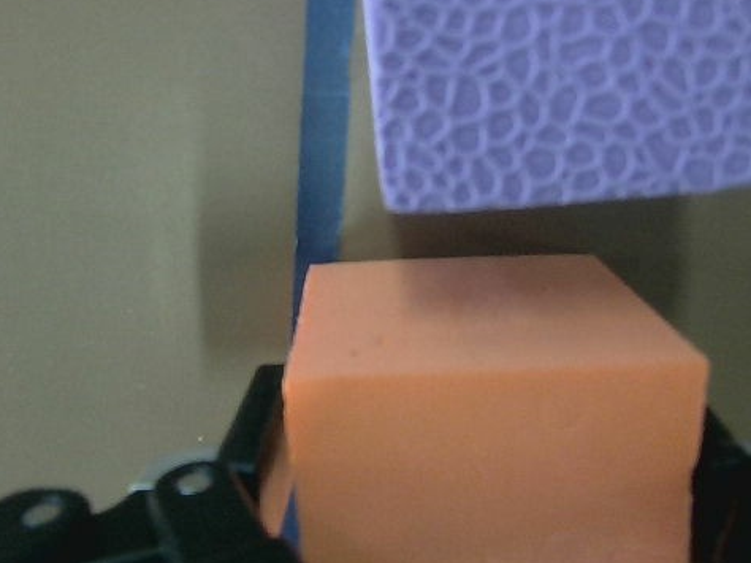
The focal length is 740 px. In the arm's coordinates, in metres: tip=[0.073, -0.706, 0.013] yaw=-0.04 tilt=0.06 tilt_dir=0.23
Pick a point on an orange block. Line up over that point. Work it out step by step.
Orange block: at (493, 409)
Going straight down, the gripper lands at: (465, 395)
Offset right in the picture: about -0.001 m
Offset up in the picture: about 0.018 m
Picture right, in the arm's axes = (cos(yaw), sin(yaw)) = (cos(-0.04), sin(-0.04)) = (0.999, -0.040)
Picture up, in the arm's axes = (-sin(yaw), cos(yaw)) = (0.040, 0.999)
Move = offset right * picture right + offset up * picture up = -0.001 * (0.999, -0.040) + 0.018 * (0.040, 0.999) = (0.000, 0.018) m
New position = tip + move = (0.073, -0.706) + (0.000, 0.018) = (0.073, -0.688) m
Length of the move = sqrt(0.000^2 + 0.018^2) = 0.018 m
Already lined up (within 0.02 m)? 0.018 < 0.02, so yes
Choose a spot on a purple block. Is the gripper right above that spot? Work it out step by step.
Purple block: at (599, 11)
Going straight down, the gripper lands at: (465, 395)
Offset right in the picture: about 0.011 m
Offset up in the picture: about 0.075 m
Picture right, in the arm's axes = (cos(yaw), sin(yaw)) = (cos(-0.04), sin(-0.04)) = (0.999, -0.040)
Picture up, in the arm's axes = (-sin(yaw), cos(yaw)) = (0.040, 0.999)
Move = offset right * picture right + offset up * picture up = 0.011 * (0.999, -0.040) + 0.075 * (0.040, 0.999) = (0.014, 0.074) m
New position = tip + move = (0.073, -0.706) + (0.014, 0.074) = (0.087, -0.632) m
Length of the move = sqrt(0.014^2 + 0.074^2) = 0.075 m
Lined up (within 0.02 m)? 0.075 >= 0.02, so no
